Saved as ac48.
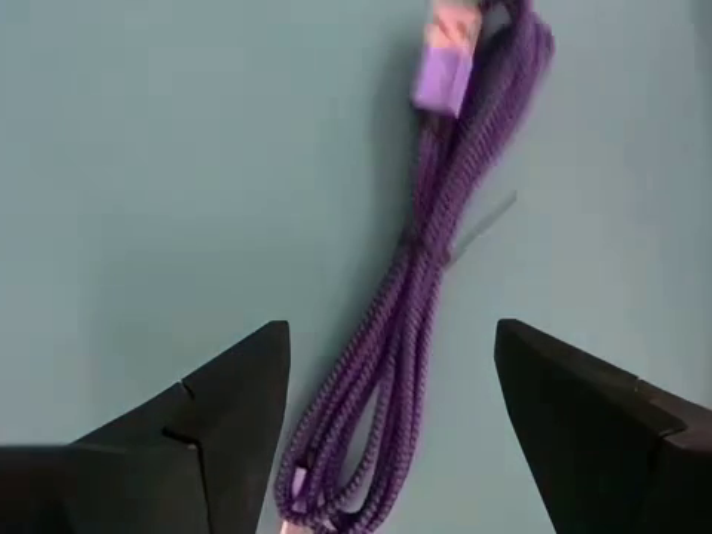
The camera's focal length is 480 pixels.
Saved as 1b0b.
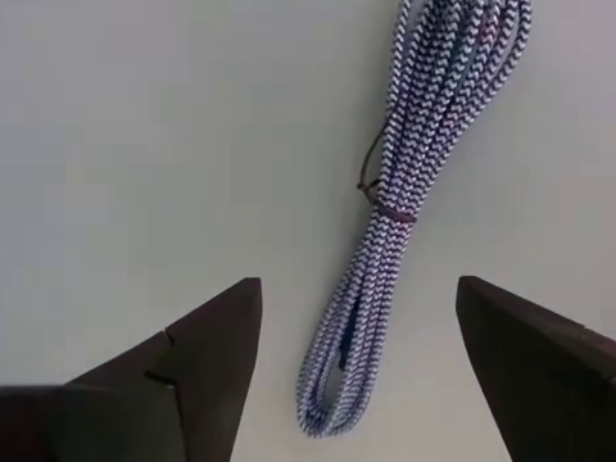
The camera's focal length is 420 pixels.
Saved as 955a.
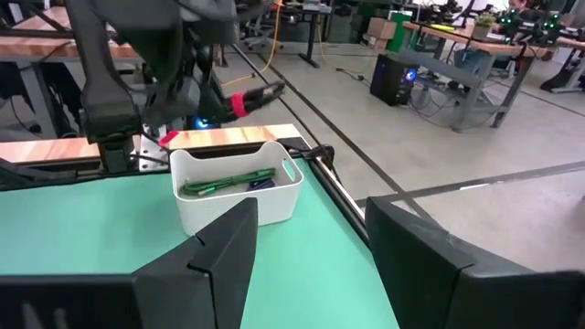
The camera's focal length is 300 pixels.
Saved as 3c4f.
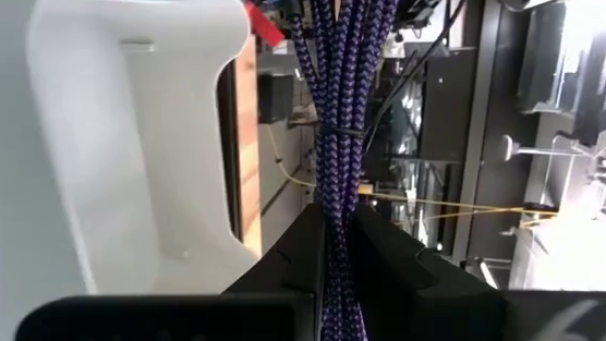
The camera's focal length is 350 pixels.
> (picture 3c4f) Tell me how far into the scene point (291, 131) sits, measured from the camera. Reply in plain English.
The image puts point (291, 131) at a depth of 164.1 inches.
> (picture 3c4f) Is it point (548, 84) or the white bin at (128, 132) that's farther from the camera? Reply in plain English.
Of point (548, 84) and the white bin at (128, 132), the one sitting further away is point (548, 84).
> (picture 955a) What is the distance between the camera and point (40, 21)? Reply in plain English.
Seen from the camera, point (40, 21) lies at a depth of 53.9 inches.
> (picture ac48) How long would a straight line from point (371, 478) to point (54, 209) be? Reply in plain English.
The segment joining point (371, 478) and point (54, 209) has a length of 4.9 inches.
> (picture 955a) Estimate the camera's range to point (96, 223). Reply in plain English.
The distance from the camera to point (96, 223) is 17.4 inches.
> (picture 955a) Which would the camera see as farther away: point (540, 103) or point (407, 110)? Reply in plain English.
Comparing point (540, 103) with point (407, 110), the object at greater depth is point (540, 103).
